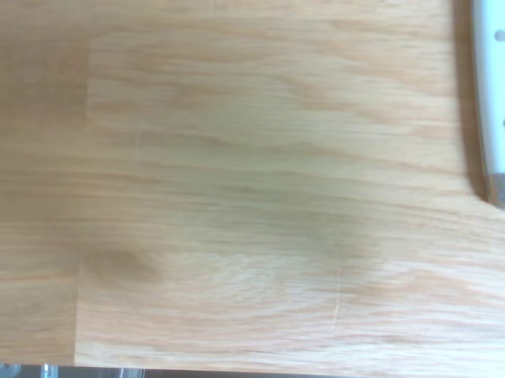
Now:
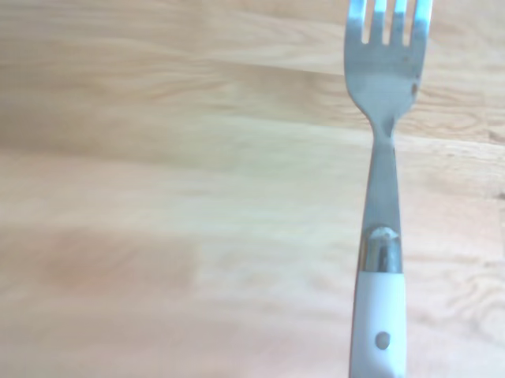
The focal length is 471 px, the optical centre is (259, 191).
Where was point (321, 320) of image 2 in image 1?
[307, 164]
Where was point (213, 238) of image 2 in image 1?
[111, 35]
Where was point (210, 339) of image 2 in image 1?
[115, 204]
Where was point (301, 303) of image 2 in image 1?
[270, 138]
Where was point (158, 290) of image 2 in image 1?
[25, 128]
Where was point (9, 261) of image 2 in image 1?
out of view
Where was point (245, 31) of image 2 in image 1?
out of view
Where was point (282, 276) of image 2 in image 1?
[237, 93]
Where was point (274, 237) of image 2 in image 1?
[221, 25]
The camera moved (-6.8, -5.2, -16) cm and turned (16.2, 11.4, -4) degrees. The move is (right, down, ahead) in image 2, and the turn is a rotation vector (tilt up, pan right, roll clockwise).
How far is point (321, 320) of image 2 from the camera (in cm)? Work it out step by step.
Same point in image 1: (307, 164)
Lens distortion: small
Without the rotation = (307, 164) rotated by (-16.2, -11.4, 4) degrees = (209, 300)
Parallax in x = 209 - 321 = -112 px
Pixels from centre = 209 - 259 = -50 px
Depth = (focal length * move right - pixels from centre * move ahead) / parallax = (471 * (-6.8) - (-50) * (-16)) / (-112) = (-3202.8 - 800) / (-112) = -4002.8 / (-112) = 35.7 cm
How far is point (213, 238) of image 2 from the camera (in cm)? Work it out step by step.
Same point in image 1: (111, 35)
Lens distortion: small
Without the rotation = (111, 35) rotated by (-16.2, -11.4, 4) degrees = (19, 154)
Parallax in x = 19 - 213 = -194 px
Pixels from centre = 19 - 259 = -240 px
Depth = (focal length * move right - pixels from centre * move ahead) / parallax = (471 * (-6.8) - (-240) * (-16)) / (-194) = (-3202.8 - 3840) / (-194) = -7042.8 / (-194) = 36.3 cm
